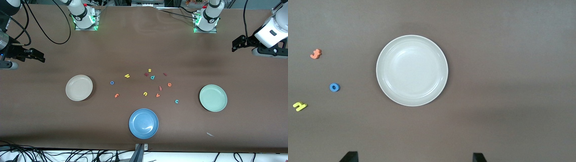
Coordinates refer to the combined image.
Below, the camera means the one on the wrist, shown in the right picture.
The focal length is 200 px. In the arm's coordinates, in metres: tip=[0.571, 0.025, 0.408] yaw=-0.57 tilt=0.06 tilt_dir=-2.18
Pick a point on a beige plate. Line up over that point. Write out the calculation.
Beige plate: pixel (412, 70)
Going straight down, the gripper lands at: (424, 82)
Gap right in the picture ≈ -0.035 m
Gap up in the picture ≈ 0.034 m
Picture right, in the arm's axes = (cos(yaw), sin(yaw)) = (cos(-0.57), sin(-0.57)) = (0.842, -0.540)
Picture up, in the arm's axes = (-sin(yaw), cos(yaw)) = (0.540, 0.842)
Move = gap right × picture right + gap up × picture up = -0.035 × (0.842, -0.540) + 0.034 × (0.540, 0.842) = (-0.011, 0.048) m
Goal = tip + move = (0.571, 0.025) + (-0.011, 0.048) = (0.560, 0.073) m
Length of the move = √((-0.011)² + 0.048²) = 0.049 m
Already lined up (within 0.02 m)? 0.049 ≥ 0.02, so no
